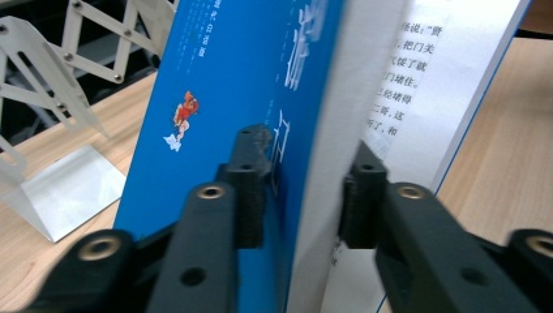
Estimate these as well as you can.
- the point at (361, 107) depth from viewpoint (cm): 7.3
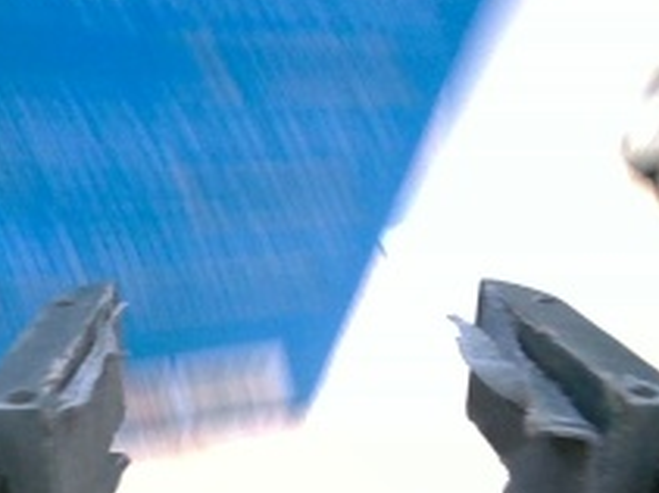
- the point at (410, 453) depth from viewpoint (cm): 26.9
